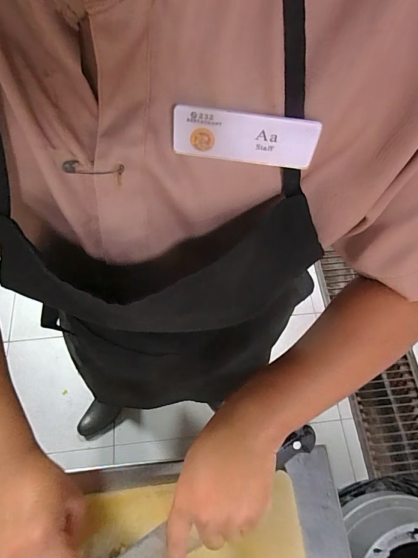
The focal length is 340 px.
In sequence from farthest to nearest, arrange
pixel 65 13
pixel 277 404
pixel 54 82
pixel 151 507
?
pixel 151 507, pixel 277 404, pixel 54 82, pixel 65 13

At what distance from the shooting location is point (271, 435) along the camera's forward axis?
0.270 meters

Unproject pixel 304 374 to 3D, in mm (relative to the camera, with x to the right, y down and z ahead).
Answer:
(80, 80, 280)

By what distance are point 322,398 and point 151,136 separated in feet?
0.775

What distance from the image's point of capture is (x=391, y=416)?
56.69 inches

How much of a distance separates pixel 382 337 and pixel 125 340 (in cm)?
25.5

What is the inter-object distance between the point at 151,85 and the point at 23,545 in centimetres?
34.2

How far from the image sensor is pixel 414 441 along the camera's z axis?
4.384 feet

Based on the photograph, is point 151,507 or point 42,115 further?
point 151,507

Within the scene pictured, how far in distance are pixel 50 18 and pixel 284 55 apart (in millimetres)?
107

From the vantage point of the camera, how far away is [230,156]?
185 mm

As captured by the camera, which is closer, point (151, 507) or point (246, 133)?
point (246, 133)

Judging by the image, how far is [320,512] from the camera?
37.8 cm

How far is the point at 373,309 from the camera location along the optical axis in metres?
0.274

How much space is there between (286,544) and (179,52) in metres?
0.447

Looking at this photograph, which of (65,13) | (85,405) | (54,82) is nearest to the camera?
(65,13)

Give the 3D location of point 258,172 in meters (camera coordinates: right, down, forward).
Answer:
(0.029, -0.062, 0.196)

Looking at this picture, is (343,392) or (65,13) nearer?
(65,13)

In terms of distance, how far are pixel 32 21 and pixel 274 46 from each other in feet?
0.373

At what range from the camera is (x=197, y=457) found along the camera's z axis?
279mm

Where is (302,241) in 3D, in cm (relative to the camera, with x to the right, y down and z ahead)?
(6.4, -2.6, 23.0)

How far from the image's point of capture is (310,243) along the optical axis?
9.07 inches

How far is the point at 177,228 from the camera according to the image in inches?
8.64
